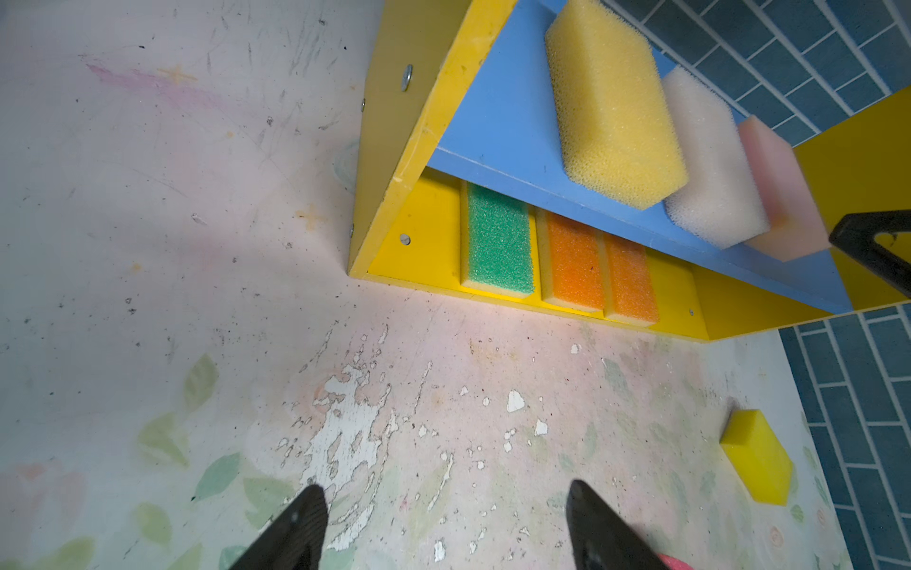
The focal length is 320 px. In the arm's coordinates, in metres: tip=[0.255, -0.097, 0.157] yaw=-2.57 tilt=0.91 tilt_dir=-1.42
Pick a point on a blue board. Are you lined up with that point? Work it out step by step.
Blue board: at (498, 149)
Where the gripper would land if it went straight down: (339, 461)
Error right in the image ~ 0.034 m
Error up in the image ~ 0.138 m
Image right, in the arm's axes = (cos(yaw), sin(yaw)) = (cos(-2.57), sin(-2.57)) = (-0.841, -0.541)
Image up, in the arm's axes = (-sin(yaw), cos(yaw)) = (0.541, -0.841)
Move = error right * image right + error up * image up = 0.034 * (-0.841, -0.541) + 0.138 * (0.541, -0.841) = (0.046, -0.134) m
Goal = tip + move = (0.255, -0.097) + (0.046, -0.134) = (0.301, -0.231) m
Length of the move = sqrt(0.046**2 + (-0.134)**2) = 0.142 m
Lined up (within 0.02 m)? 0.142 >= 0.02, so no
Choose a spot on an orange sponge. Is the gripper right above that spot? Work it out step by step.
Orange sponge: at (567, 240)
Where the gripper would land if it went straight down: (339, 461)
Error right in the image ~ 0.208 m
Error up in the image ~ 0.193 m
Image right, in the arm's axes = (cos(yaw), sin(yaw)) = (cos(-2.57), sin(-2.57)) = (-0.841, -0.541)
Image up, in the arm's axes = (-sin(yaw), cos(yaw)) = (0.541, -0.841)
Move = error right * image right + error up * image up = 0.208 * (-0.841, -0.541) + 0.193 * (0.541, -0.841) = (-0.071, -0.275) m
Goal = tip + move = (0.255, -0.097) + (-0.071, -0.275) = (0.184, -0.372) m
Length of the move = sqrt((-0.071)**2 + (-0.275)**2) = 0.284 m
Lined up (within 0.02 m)? 0.284 >= 0.02, so no
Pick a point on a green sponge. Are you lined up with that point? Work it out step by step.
Green sponge: at (498, 270)
Where the gripper would land if it went straight down: (339, 461)
Error right in the image ~ 0.117 m
Error up in the image ~ 0.143 m
Image right, in the arm's axes = (cos(yaw), sin(yaw)) = (cos(-2.57), sin(-2.57)) = (-0.841, -0.541)
Image up, in the arm's axes = (-sin(yaw), cos(yaw)) = (0.541, -0.841)
Move = error right * image right + error up * image up = 0.117 * (-0.841, -0.541) + 0.143 * (0.541, -0.841) = (-0.021, -0.184) m
Goal = tip + move = (0.255, -0.097) + (-0.021, -0.184) = (0.234, -0.281) m
Length of the move = sqrt((-0.021)**2 + (-0.184)**2) = 0.185 m
Lined up (within 0.02 m)? 0.185 >= 0.02, so no
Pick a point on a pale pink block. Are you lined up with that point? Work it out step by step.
Pale pink block: at (795, 238)
Where the gripper would land if it went straight down: (339, 461)
Error right in the image ~ 0.301 m
Error up in the image ~ 0.148 m
Image right, in the arm's axes = (cos(yaw), sin(yaw)) = (cos(-2.57), sin(-2.57)) = (-0.841, -0.541)
Image up, in the arm's axes = (-sin(yaw), cos(yaw)) = (0.541, -0.841)
Move = error right * image right + error up * image up = 0.301 * (-0.841, -0.541) + 0.148 * (0.541, -0.841) = (-0.173, -0.287) m
Goal = tip + move = (0.255, -0.097) + (-0.173, -0.287) = (0.082, -0.384) m
Length of the move = sqrt((-0.173)**2 + (-0.287)**2) = 0.335 m
Lined up (within 0.02 m)? 0.335 >= 0.02, so no
